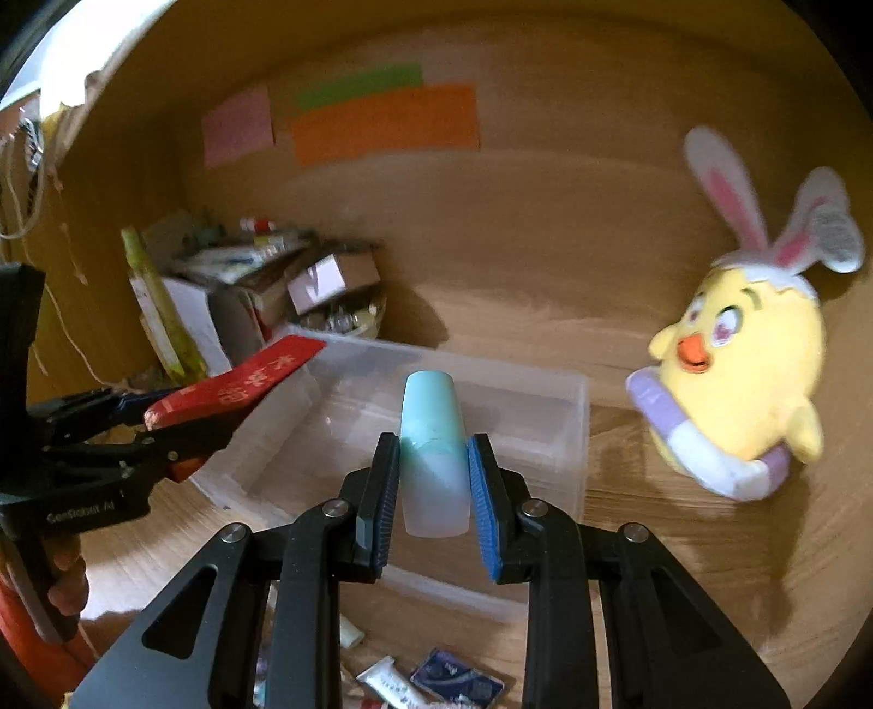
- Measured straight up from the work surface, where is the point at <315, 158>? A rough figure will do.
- 216 mm
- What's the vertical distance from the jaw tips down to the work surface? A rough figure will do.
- 116 mm
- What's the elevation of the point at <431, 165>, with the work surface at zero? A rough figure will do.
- 194 mm
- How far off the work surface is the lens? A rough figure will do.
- 226 mm
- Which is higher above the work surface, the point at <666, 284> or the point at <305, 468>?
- The point at <666, 284>
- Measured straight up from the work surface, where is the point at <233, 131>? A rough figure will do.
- 284 mm
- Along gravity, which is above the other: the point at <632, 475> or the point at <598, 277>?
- The point at <598, 277>
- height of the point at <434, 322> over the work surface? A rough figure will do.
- 21 mm
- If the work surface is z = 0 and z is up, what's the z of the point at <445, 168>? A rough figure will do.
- 190 mm
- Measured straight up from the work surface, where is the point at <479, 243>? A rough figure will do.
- 116 mm
